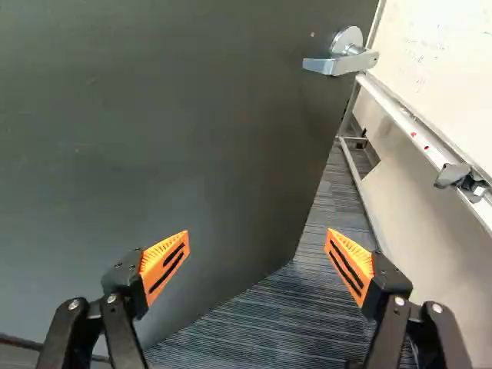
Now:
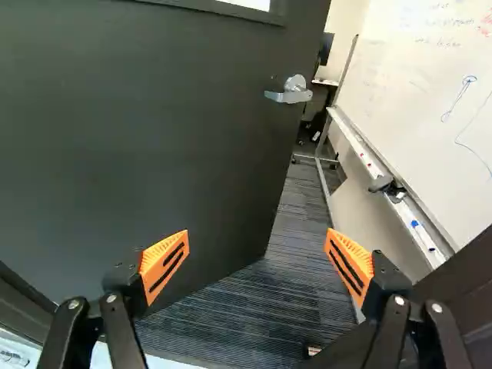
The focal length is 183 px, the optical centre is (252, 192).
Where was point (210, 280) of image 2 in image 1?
[235, 290]
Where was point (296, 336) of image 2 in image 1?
[338, 352]
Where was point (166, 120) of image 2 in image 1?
[158, 124]
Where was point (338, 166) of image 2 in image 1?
[367, 145]
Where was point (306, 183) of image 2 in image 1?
[330, 167]
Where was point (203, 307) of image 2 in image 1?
[232, 322]
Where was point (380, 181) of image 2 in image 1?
[450, 172]
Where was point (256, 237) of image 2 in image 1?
[284, 244]
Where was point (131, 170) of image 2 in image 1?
[120, 201]
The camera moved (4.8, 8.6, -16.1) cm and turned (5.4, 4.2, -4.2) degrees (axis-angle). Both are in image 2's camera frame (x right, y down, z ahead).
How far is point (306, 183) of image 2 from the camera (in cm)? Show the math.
Same point in image 1: (330, 167)
Lens distortion: small
Corrected for the turn = (330, 167) rotated by (-5.4, -4.2, 4.2) degrees = (315, 190)
Parallax in x = 315 - 306 = 9 px, too small to triangulate
Estimated depth ~ 194.2 cm
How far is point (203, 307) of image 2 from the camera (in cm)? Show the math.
Same point in image 1: (232, 322)
Lens distortion: small
Corrected for the turn = (232, 322) rotated by (-5.4, -4.2, 4.2) degrees = (205, 349)
Parallax in y = 349 - 307 = 42 px
Pixels from centre = 349 - 192 = 157 px
Depth = (focal length * move down - pixels from centre * move ahead) / parallax = (183 * 8.6 - 157 * (-16.1)) / 42 = (1573.8 - (-2527.7)) / 42 = 4101.5 / 42 = 97.7 cm
